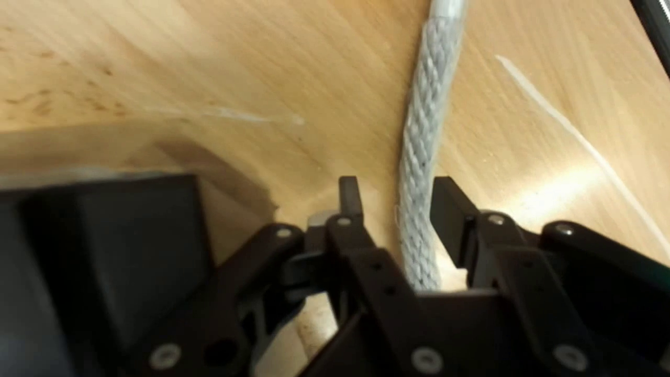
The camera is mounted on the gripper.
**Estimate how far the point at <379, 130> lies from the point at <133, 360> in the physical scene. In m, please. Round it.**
0.15 m

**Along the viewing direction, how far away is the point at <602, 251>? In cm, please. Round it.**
11 cm

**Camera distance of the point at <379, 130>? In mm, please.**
194 mm

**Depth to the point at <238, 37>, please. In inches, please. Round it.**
7 in

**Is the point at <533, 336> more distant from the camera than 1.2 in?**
yes

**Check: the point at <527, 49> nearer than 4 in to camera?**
no

